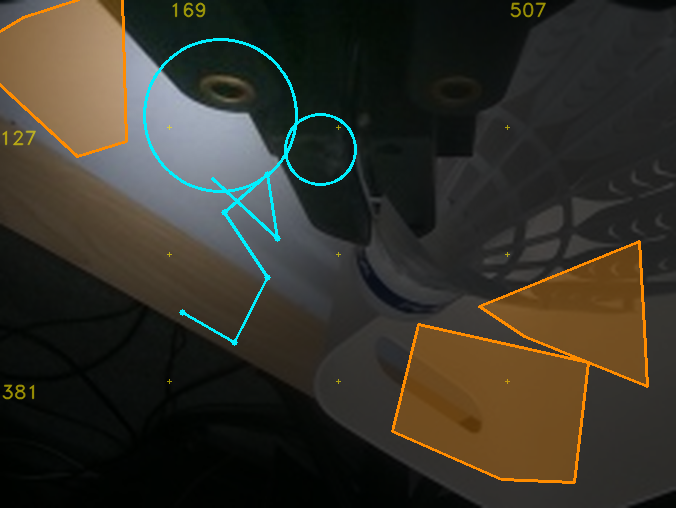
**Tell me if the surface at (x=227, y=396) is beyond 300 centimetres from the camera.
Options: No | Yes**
No

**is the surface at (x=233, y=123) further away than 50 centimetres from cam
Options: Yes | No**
No

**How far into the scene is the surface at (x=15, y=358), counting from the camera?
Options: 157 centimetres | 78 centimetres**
157 centimetres

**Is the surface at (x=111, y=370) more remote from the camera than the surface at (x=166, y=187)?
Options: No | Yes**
Yes

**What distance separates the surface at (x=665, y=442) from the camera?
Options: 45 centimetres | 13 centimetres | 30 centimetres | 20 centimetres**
30 centimetres

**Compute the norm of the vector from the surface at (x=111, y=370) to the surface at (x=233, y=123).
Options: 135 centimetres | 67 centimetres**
135 centimetres

